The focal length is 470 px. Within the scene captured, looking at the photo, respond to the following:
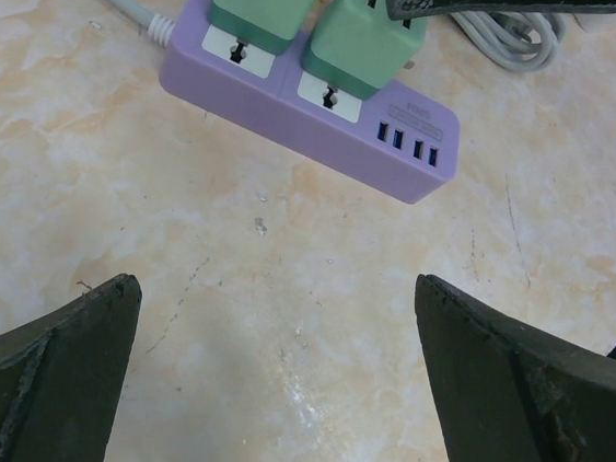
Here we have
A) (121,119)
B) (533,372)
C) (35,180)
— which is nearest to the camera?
(533,372)

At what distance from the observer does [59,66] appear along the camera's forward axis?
21.1 cm

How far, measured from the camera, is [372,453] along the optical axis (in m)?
0.215

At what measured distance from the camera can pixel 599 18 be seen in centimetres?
41.8

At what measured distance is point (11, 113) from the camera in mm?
194

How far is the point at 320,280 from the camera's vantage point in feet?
0.762

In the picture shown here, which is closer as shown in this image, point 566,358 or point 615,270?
point 566,358

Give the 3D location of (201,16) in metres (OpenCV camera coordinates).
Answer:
(-0.050, -0.100, 0.215)

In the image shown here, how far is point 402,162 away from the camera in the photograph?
0.242 metres

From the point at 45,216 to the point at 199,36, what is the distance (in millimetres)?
104

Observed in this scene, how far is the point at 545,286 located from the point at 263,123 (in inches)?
7.84

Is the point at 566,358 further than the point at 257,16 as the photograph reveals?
No

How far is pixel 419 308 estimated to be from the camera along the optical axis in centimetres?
14.8

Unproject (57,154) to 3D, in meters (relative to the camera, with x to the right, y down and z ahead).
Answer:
(-0.109, -0.033, 0.197)

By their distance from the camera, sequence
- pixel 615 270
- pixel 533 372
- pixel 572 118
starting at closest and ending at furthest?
pixel 533 372 → pixel 615 270 → pixel 572 118

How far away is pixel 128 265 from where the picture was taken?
0.195 m

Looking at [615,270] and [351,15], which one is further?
[615,270]

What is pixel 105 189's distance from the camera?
0.660 ft

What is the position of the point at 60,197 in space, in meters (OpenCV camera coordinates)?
(-0.105, -0.014, 0.192)

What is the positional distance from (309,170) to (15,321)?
15.2 centimetres

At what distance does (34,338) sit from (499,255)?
262 millimetres

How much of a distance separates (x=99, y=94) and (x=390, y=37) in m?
0.135

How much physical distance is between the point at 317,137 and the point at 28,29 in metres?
0.146
